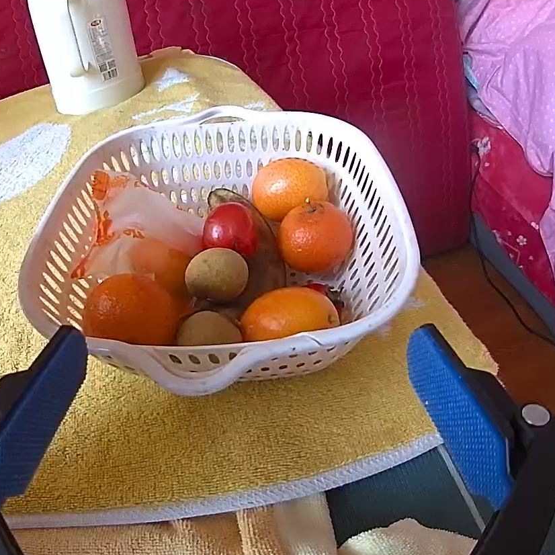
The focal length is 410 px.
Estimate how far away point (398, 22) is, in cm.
90.8
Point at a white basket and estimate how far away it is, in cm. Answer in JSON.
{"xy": [216, 146], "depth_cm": 25.9}
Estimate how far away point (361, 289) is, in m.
0.189
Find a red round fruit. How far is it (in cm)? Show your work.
Location: (231, 226)
Endpoints: (205, 221), (257, 234)
Apparent span = √((257 − 205)² + (234 − 221)²) = 54 px
Actual span ≈ 2.7 cm
Distance = focal length × actual span / apparent span = 410 × 2.7 / 54 = 20.5 cm
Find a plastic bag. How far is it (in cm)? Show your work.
Location: (141, 234)
Endpoints: (94, 224), (201, 245)
Apparent span = √((201 − 94)² + (245 − 224)²) = 109 px
Actual span ≈ 5.5 cm
Distance = focal length × actual span / apparent span = 410 × 5.5 / 109 = 20.7 cm
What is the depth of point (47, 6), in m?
0.401
